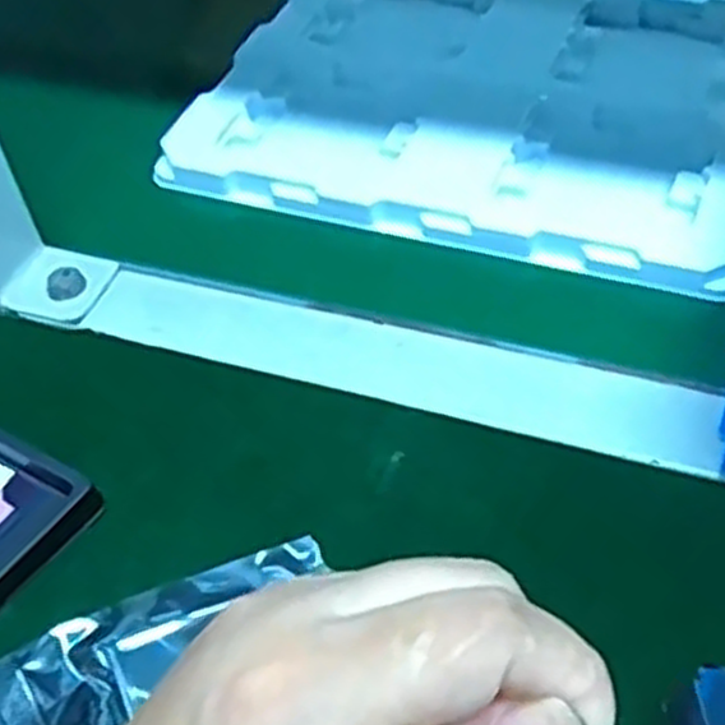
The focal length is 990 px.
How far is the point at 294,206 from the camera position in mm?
484

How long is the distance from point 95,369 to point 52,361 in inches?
0.81

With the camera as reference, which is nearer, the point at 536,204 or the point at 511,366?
the point at 511,366

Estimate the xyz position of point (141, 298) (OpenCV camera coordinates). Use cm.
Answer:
(-9.6, -2.7, 44.4)

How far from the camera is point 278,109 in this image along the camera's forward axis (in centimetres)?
53.6

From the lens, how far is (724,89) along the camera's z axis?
512 millimetres

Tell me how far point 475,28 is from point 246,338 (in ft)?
0.851

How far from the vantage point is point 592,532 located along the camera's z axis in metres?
0.357

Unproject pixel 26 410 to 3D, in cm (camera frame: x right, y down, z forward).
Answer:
(-13.4, 2.0, 40.2)

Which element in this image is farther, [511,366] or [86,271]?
[86,271]

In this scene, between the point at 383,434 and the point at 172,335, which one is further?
the point at 172,335

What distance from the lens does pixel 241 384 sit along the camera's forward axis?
401 millimetres

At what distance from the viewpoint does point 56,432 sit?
1.296 feet

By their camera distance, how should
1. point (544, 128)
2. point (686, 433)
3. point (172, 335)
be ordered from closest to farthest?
point (686, 433) < point (172, 335) < point (544, 128)

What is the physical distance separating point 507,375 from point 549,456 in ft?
0.144

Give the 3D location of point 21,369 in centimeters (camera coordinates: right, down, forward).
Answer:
(-14.1, 0.4, 42.0)

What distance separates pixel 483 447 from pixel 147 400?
13.6cm

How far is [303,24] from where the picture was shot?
1.890ft

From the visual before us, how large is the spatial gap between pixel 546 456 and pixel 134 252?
0.821ft

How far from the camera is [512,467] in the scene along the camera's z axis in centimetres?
36.2

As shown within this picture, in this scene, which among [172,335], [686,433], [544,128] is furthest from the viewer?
[544,128]

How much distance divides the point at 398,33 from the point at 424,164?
13.4 centimetres

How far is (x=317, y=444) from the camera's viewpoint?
38.0cm
